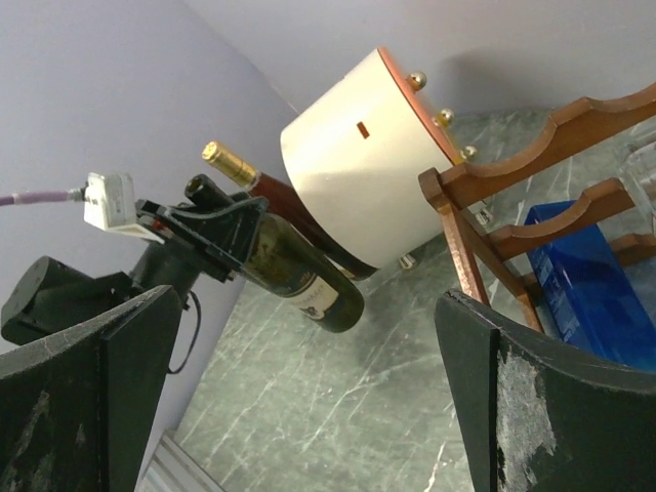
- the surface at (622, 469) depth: 6.1 cm
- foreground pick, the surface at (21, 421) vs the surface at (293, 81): the surface at (21, 421)
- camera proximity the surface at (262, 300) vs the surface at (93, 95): the surface at (93, 95)
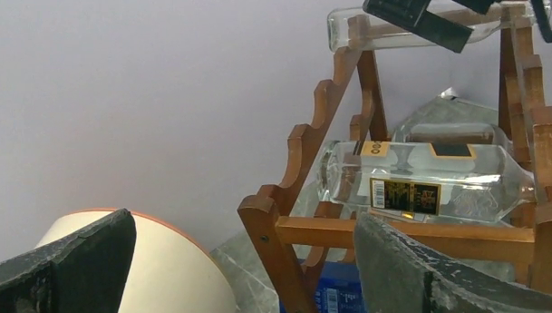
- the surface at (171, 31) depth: 53.7 cm
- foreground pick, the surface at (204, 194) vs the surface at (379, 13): the surface at (379, 13)
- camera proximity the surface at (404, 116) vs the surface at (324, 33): the surface at (324, 33)
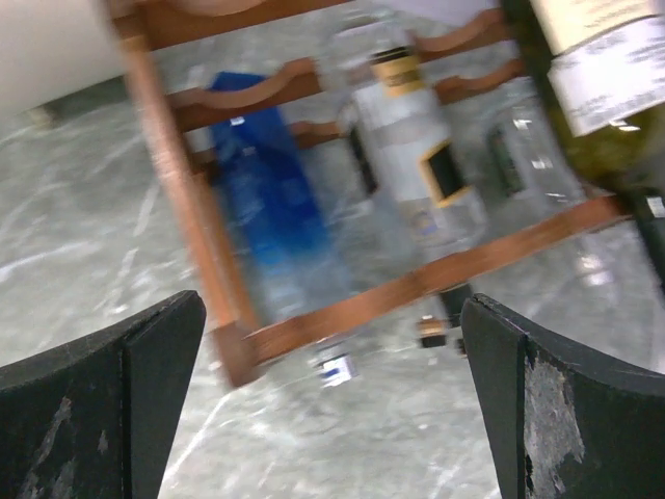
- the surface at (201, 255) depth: 23.5 cm
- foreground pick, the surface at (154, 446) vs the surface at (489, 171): the surface at (154, 446)
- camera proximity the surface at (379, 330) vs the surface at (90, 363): the surface at (90, 363)
